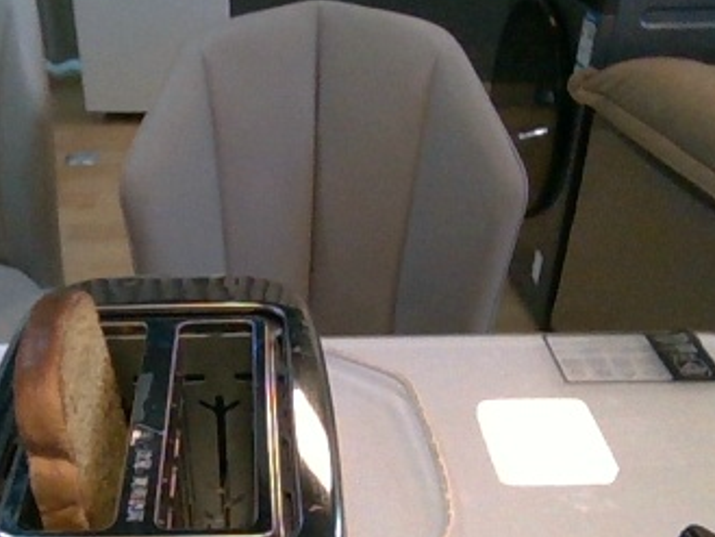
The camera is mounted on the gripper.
Range to the spot at pixel (470, 231)? No need to be exact. Answer in a sentence.
Answer:
The distance between the lens and the spot at pixel (470, 231) is 43 inches.
Range to the spot at pixel (409, 420)? No need to be exact. Answer in a sentence.
Answer:
The distance between the lens and the spot at pixel (409, 420) is 26 inches.
Range to the spot at pixel (259, 161)? No need to be exact. Answer in a sentence.
Answer:
The distance between the lens and the spot at pixel (259, 161) is 44 inches.
Range to the spot at pixel (159, 166)? No need to be exact. Answer in a sentence.
Answer:
The distance between the lens and the spot at pixel (159, 166) is 41 inches.
